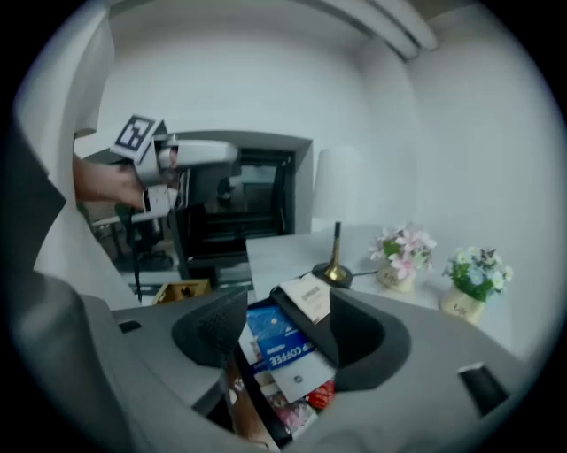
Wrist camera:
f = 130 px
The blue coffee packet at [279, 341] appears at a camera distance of 0.167 m.
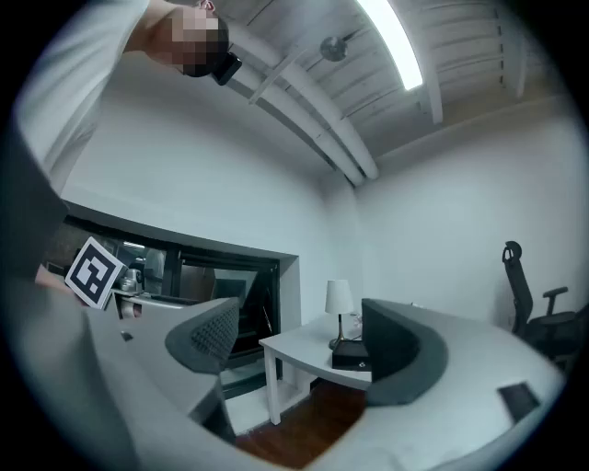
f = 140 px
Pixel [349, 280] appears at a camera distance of 1.425 m.
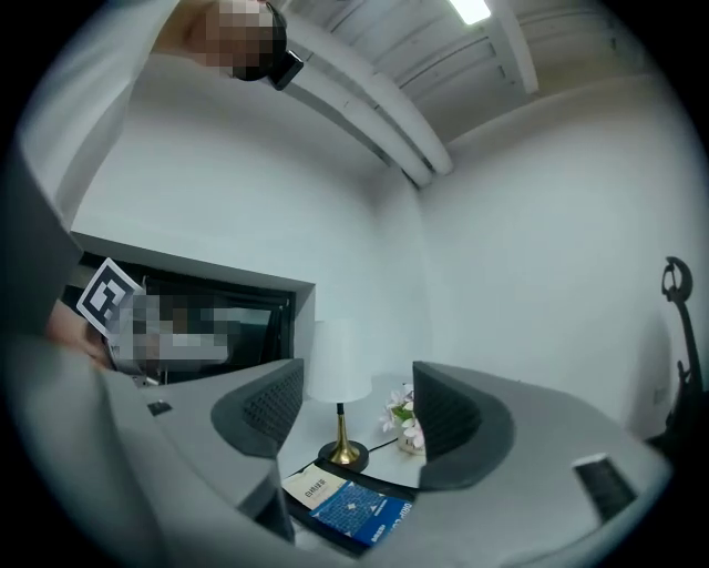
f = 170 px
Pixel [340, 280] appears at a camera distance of 1.037 m.
